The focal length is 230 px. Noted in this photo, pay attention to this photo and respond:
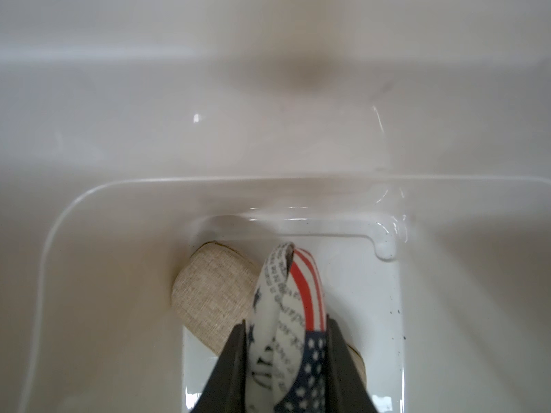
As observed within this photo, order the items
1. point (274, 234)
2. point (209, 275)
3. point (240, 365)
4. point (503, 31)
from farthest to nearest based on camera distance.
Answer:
point (274, 234) > point (209, 275) > point (240, 365) > point (503, 31)

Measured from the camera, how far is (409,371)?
7.84 inches

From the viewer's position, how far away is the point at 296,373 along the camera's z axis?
76 millimetres

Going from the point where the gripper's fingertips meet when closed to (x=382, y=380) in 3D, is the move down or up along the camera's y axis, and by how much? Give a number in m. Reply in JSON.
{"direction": "down", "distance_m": 0.087}

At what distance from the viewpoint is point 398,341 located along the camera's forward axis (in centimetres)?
20.2

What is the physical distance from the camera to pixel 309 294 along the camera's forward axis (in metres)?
0.09

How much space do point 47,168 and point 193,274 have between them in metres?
0.12

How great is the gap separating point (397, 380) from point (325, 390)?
0.566ft

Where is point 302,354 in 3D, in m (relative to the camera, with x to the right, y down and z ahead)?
(0.009, 0.046, 0.078)

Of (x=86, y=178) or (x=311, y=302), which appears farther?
(x=311, y=302)

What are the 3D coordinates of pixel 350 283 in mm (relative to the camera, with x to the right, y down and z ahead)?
(65, 62, 204)

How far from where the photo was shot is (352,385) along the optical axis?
6.6cm

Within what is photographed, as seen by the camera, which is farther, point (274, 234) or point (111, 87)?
point (274, 234)

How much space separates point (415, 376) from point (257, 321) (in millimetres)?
191

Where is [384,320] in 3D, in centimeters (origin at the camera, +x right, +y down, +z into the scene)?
(9.5, 9.2, 20.4)

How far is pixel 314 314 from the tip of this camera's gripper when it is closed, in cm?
2.4

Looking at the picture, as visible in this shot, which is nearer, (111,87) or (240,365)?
(111,87)

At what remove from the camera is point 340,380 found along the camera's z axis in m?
0.07

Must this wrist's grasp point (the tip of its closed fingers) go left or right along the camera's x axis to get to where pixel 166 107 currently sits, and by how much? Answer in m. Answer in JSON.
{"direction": "left", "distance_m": 0.022}

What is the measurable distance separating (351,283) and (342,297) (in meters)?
0.01

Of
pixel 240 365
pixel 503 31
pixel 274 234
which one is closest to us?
pixel 503 31

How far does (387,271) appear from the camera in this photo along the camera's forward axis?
207 millimetres

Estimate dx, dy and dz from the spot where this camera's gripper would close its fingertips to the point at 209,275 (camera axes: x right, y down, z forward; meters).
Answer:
(-0.045, -0.006, 0.066)

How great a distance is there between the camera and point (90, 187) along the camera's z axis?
62mm

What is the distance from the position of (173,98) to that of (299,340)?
7.7 centimetres

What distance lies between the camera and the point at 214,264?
0.16m
